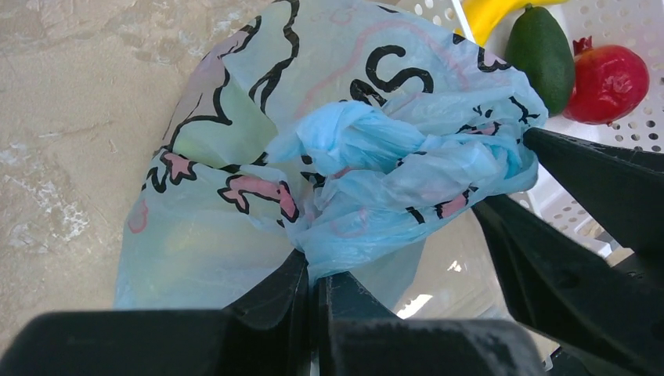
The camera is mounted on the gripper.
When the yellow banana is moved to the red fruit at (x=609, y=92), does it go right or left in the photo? right
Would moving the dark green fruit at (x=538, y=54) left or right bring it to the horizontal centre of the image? left
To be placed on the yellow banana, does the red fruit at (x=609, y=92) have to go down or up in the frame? up
